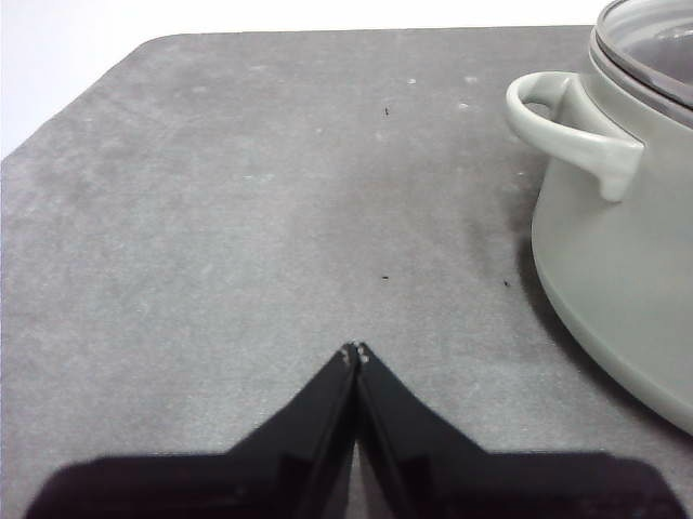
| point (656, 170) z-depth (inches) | 6.9 |
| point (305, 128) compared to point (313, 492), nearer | point (313, 492) |
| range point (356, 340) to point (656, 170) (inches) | 6.3 |
